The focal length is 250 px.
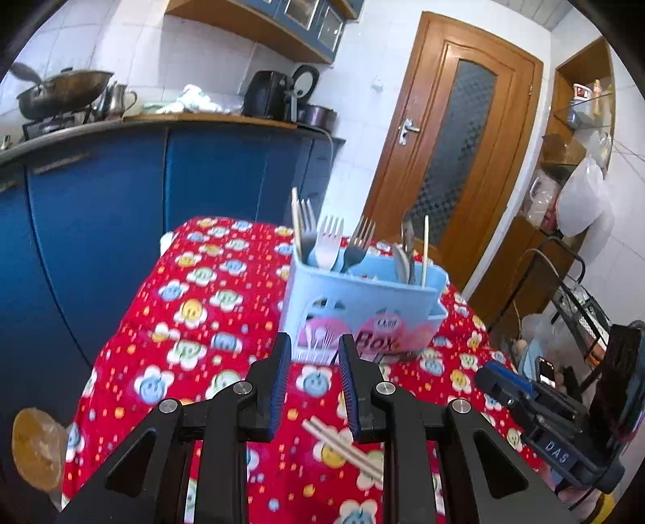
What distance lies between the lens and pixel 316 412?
0.676 ft

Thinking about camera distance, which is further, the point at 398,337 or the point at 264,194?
the point at 264,194

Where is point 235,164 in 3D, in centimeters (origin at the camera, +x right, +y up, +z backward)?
(-27.8, 38.2, -76.0)

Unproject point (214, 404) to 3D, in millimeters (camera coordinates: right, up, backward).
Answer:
(-33, -41, -67)

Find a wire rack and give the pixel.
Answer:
[581,306]

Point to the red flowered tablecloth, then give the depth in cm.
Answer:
(194, 306), 27.5 cm

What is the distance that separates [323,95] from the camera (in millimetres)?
1342

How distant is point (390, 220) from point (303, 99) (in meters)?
0.998

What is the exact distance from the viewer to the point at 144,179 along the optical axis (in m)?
0.473

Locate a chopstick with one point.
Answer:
(425, 250)

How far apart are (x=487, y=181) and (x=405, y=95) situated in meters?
0.719

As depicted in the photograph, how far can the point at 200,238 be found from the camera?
39.6 cm

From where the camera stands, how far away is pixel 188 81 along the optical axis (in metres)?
0.772

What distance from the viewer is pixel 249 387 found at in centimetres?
7.8

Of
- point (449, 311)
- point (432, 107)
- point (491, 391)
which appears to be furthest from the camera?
point (432, 107)

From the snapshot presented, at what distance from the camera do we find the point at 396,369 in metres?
0.271

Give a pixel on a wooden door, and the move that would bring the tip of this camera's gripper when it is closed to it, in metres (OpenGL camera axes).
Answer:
(452, 145), offset (0.805, 0.813, -1.047)

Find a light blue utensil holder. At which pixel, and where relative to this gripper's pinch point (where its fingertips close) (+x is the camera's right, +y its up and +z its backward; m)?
(365, 302), offset (0.045, 0.010, -0.094)

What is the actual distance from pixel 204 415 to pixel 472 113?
1.694 meters

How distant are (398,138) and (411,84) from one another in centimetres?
38.2

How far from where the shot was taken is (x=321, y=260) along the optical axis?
0.854 ft

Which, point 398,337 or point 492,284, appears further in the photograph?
point 492,284
